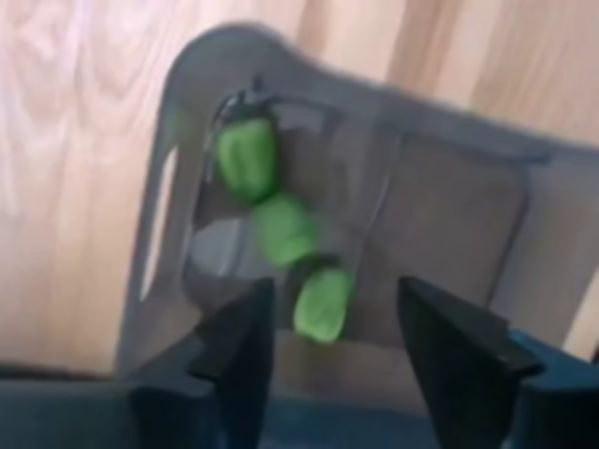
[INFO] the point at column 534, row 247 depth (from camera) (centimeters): 23.4
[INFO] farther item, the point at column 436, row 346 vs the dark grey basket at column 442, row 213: dark grey basket at column 442, row 213
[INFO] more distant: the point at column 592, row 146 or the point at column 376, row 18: point at column 592, row 146
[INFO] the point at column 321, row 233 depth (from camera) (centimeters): 21.2
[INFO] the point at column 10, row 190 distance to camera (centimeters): 18.4
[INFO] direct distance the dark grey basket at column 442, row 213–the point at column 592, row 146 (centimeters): 9.3
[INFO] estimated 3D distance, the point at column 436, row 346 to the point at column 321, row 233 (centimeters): 13.3
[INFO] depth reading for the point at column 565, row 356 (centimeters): 6.4
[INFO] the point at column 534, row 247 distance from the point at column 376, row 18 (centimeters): 15.6
